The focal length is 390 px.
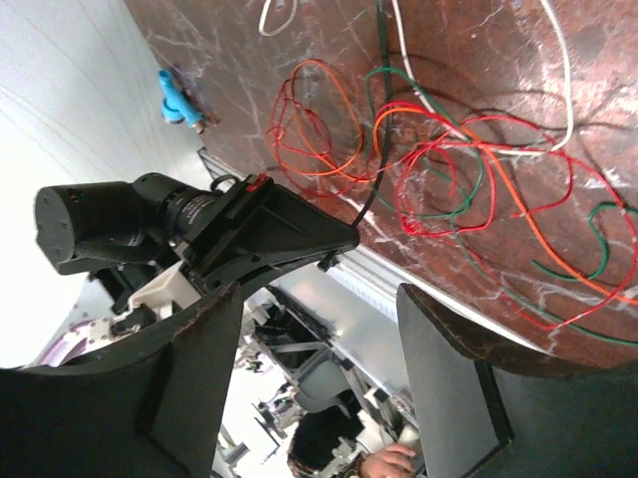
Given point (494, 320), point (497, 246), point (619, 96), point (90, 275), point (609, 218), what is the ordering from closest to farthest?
point (619, 96) → point (609, 218) → point (497, 246) → point (494, 320) → point (90, 275)

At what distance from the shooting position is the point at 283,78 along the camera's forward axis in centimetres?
36.0

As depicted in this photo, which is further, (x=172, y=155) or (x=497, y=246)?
(x=172, y=155)

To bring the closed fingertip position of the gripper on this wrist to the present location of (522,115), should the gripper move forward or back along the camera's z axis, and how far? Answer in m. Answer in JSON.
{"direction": "forward", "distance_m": 0.051}

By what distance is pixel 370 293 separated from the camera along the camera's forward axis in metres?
0.531

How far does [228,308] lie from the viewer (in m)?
0.118

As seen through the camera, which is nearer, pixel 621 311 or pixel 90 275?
pixel 621 311

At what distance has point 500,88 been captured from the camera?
0.656 ft

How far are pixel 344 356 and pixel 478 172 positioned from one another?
765 millimetres

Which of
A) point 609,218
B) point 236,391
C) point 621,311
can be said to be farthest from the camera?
point 236,391

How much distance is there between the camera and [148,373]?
0.066m

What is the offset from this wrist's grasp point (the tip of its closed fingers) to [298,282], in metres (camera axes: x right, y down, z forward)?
(-0.043, 0.067, 0.678)

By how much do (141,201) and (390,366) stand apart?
0.943 feet

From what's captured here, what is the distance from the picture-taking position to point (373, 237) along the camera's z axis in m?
0.426

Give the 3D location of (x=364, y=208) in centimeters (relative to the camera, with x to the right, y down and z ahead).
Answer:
(4.1, -3.2, 38.1)

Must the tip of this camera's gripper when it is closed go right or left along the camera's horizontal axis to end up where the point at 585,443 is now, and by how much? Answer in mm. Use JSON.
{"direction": "right", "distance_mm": 27}

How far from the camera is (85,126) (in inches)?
25.73

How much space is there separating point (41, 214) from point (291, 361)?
4.059 metres

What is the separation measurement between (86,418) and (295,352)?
4.271m

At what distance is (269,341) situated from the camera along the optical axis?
4150 mm

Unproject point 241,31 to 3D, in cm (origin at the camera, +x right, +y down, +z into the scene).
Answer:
(-7.5, -19.8, 36.4)

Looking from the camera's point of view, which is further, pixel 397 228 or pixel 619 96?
pixel 397 228

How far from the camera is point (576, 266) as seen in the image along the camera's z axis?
234 millimetres

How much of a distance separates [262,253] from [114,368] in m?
0.224

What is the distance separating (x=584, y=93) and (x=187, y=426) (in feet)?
0.653

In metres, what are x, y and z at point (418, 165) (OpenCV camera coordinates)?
(0.072, -0.057, 0.290)

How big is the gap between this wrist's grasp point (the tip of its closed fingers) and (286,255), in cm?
14.4
